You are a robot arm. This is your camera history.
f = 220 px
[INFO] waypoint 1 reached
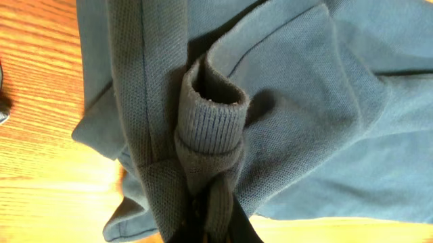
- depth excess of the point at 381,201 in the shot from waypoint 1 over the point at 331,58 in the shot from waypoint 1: 115 millimeters
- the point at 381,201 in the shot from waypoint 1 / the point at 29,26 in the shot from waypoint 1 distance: 459 millimeters
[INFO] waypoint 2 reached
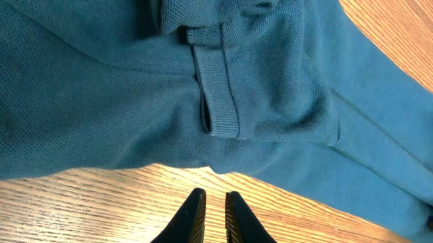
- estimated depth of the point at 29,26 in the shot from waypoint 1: 163 millimeters
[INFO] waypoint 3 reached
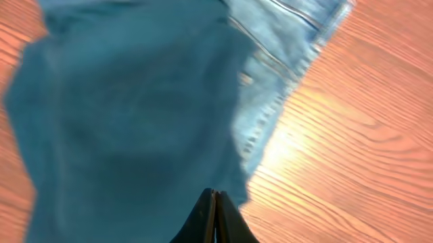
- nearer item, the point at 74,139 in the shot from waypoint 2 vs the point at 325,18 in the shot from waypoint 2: the point at 74,139 in the shot from waypoint 2
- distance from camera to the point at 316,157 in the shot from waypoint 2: 213 millimeters
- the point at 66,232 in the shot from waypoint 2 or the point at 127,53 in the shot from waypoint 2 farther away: the point at 66,232 in the shot from waypoint 2
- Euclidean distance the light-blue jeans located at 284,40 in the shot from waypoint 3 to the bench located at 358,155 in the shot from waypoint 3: 174 millimeters
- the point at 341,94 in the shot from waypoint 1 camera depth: 221 millimeters
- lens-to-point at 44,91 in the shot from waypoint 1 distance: 187 millimeters
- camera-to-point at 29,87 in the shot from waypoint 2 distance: 105 millimeters
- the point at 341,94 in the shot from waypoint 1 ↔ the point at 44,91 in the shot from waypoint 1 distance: 276 millimeters
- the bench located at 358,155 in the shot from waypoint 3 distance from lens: 278 millimeters
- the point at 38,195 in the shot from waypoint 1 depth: 240 millimeters
